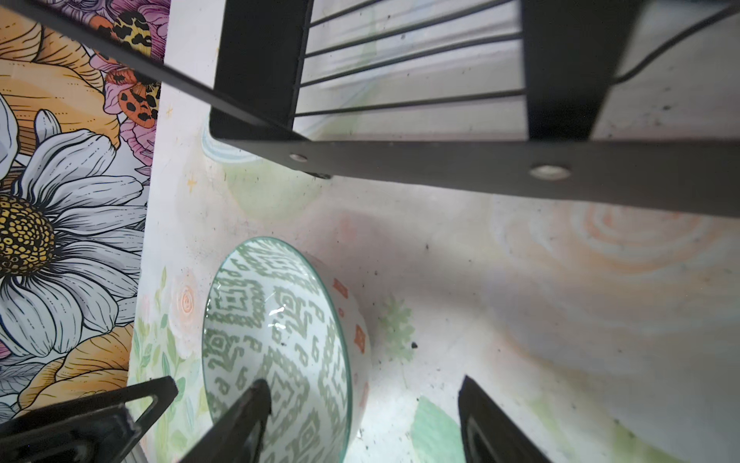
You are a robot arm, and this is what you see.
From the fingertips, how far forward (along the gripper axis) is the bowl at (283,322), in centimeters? 7.8 centimeters
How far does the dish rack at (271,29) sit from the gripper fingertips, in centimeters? 18.0 centimeters
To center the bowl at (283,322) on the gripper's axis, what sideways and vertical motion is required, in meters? 0.053 meters to the left / 0.039 meters down
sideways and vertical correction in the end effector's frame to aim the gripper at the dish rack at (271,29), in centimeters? 5.0 centimeters to the left / 12.4 centimeters up
